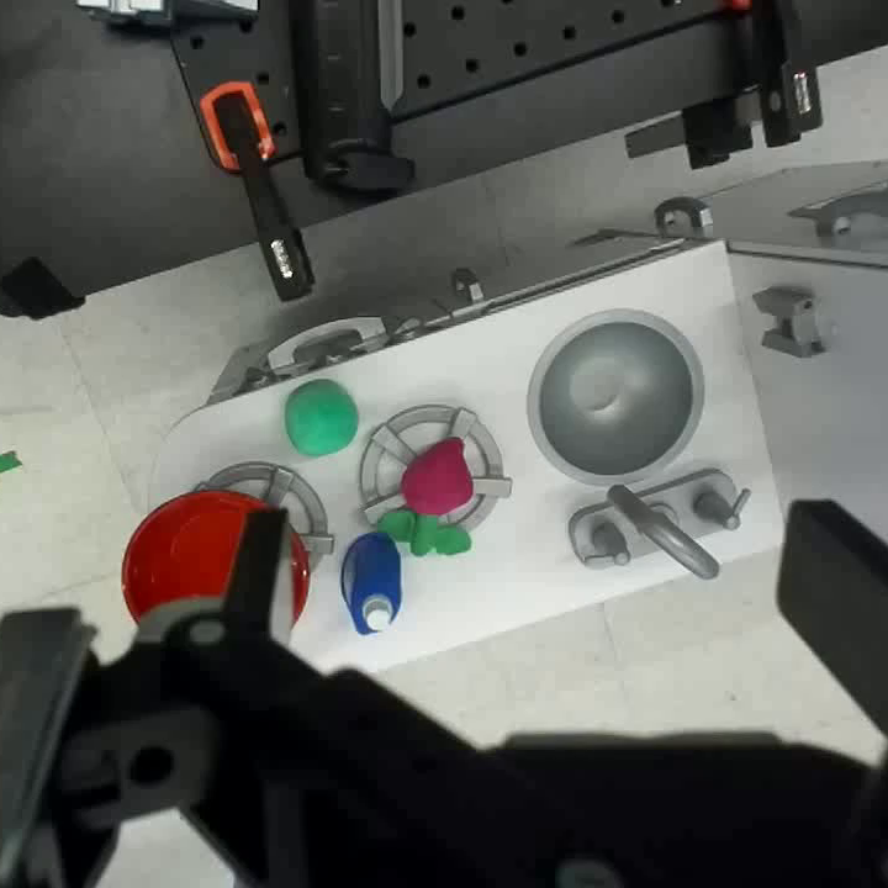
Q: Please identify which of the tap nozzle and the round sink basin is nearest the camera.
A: The tap nozzle.
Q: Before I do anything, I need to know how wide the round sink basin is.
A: 0.165 m.
